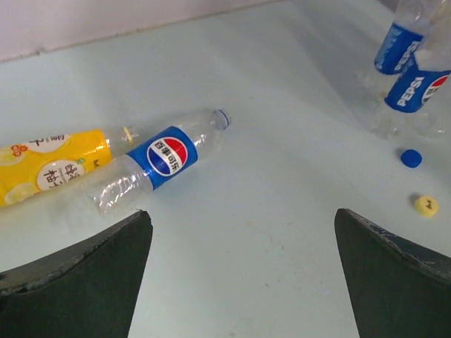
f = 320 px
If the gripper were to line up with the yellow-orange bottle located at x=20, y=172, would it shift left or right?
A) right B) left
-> B) left
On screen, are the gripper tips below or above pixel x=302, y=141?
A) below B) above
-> A) below
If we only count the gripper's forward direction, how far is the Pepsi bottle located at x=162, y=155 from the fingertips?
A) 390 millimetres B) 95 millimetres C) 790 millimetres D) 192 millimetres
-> D) 192 millimetres
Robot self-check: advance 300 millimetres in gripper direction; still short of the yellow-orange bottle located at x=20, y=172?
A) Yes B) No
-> B) No
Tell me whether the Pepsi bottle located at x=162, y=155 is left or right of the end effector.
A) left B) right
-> A) left
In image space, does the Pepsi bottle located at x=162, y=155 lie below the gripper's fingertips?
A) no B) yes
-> A) no
